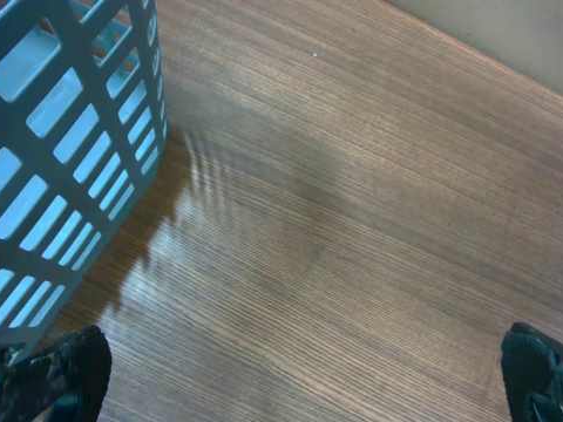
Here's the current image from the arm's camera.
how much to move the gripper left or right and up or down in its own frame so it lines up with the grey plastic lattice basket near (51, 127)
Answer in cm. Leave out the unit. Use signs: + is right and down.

[-9.8, -3.8]

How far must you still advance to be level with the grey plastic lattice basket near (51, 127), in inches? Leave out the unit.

2.9

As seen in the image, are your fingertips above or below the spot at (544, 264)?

below

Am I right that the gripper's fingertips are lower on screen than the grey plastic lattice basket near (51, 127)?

yes

